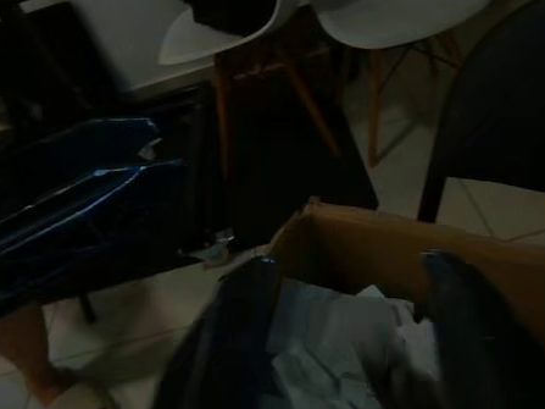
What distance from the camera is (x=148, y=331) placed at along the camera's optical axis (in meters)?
1.122

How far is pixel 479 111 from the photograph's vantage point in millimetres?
418

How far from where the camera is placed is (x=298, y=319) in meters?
0.423

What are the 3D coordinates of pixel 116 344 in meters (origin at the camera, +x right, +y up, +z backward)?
(-0.343, -0.310, -1.124)

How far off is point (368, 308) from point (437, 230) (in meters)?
0.091

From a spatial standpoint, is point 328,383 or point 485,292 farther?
point 328,383

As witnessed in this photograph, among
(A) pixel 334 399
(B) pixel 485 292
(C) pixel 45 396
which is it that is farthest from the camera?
(C) pixel 45 396

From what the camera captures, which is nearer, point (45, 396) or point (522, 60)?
point (522, 60)

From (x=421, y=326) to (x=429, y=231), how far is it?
8.2 cm

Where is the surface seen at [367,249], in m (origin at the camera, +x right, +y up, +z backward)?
(0.083, -0.039, -0.427)

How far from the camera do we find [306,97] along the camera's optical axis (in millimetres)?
1192

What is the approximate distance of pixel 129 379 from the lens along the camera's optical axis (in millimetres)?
1056

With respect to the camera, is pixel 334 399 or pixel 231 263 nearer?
pixel 334 399

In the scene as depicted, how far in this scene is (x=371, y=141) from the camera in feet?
3.882

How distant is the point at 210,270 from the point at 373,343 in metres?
0.816

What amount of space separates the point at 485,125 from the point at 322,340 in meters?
0.231

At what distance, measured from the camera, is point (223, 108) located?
1233 millimetres

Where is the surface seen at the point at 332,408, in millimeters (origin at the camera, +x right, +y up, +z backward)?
(45, -154, -372)

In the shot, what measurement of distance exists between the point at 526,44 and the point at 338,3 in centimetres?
78.1

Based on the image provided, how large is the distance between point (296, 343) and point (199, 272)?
0.803 meters

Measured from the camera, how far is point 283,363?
404 millimetres

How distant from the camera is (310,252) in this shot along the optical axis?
1.486 feet

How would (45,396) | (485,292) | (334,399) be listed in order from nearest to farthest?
(485,292) → (334,399) → (45,396)
